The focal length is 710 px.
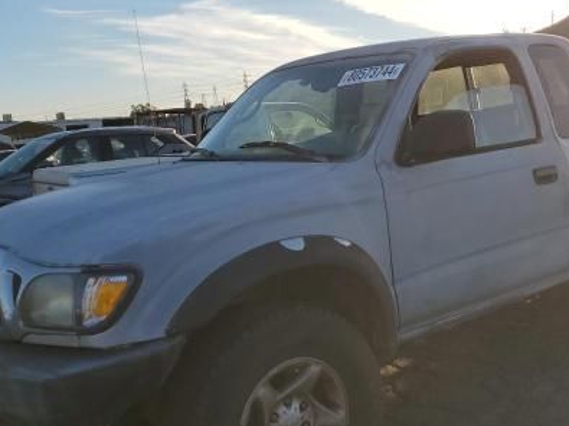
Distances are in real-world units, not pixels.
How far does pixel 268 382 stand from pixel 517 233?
164 cm

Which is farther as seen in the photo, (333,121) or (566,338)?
(566,338)

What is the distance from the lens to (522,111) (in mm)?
3847

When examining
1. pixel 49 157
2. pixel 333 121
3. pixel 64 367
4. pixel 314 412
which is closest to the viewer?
pixel 64 367

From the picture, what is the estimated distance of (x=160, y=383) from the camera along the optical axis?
240 centimetres

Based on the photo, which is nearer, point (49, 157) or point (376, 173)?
point (376, 173)

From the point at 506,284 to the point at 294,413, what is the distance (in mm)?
1435

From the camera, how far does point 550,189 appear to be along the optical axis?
3715mm

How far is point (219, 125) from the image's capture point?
4195 millimetres

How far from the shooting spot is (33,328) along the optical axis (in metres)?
2.48

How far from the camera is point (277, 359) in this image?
8.51ft

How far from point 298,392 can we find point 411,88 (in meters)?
1.52

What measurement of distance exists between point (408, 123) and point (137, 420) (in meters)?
1.74

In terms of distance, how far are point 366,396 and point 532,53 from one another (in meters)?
2.26

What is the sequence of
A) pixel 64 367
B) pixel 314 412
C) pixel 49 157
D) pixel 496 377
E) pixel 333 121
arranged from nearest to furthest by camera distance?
pixel 64 367
pixel 314 412
pixel 333 121
pixel 496 377
pixel 49 157

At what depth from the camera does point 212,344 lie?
254 centimetres

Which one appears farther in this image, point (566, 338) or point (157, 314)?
point (566, 338)

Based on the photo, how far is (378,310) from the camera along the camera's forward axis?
2999mm

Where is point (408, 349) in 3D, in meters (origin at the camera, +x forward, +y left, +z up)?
(4.85, -0.85, -0.94)

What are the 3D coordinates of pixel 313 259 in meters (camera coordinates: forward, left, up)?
(2.73, -0.11, -0.18)

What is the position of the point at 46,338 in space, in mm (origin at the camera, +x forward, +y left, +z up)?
(2463, 801, -428)

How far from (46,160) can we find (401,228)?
802 cm

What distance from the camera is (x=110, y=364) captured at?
231 cm
